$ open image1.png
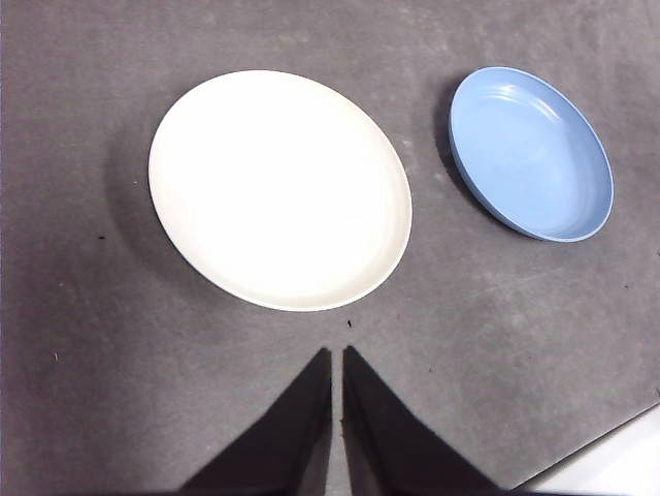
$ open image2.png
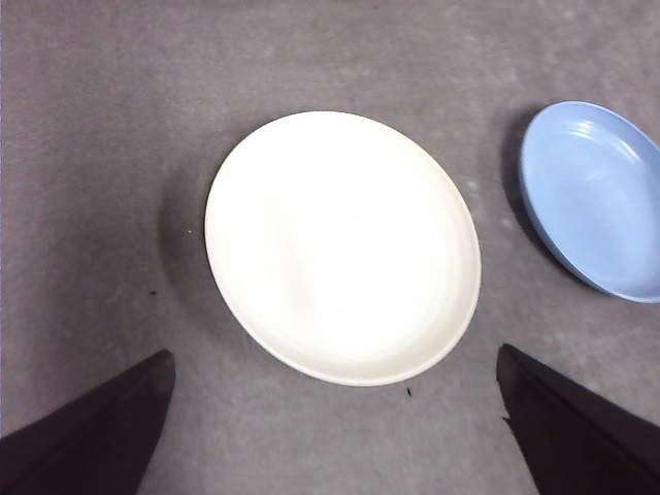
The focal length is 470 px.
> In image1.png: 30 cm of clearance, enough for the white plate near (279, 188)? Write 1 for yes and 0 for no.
1
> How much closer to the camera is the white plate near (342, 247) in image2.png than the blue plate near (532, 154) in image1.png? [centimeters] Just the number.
15.6
